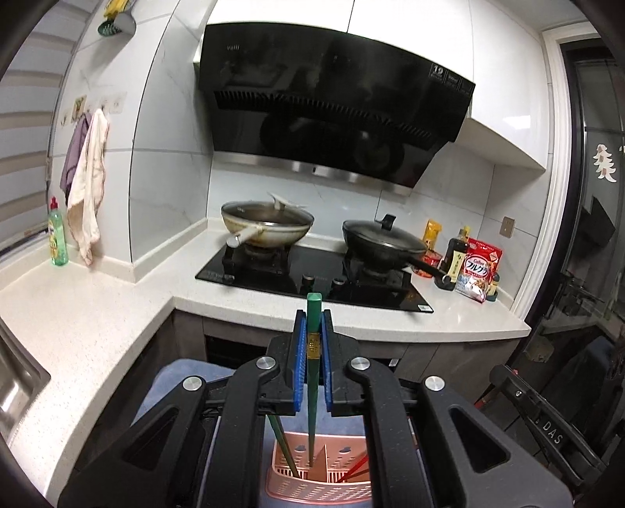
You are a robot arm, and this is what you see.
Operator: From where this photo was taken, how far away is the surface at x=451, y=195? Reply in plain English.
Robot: 1.07 m.
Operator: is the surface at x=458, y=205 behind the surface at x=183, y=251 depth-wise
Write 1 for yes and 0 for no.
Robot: 1
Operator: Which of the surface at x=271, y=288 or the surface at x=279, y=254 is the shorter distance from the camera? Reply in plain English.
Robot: The surface at x=271, y=288 is closer.
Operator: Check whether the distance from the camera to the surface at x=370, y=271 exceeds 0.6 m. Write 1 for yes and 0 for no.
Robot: 1
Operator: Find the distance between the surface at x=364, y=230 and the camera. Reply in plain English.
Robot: That's 0.78 m.
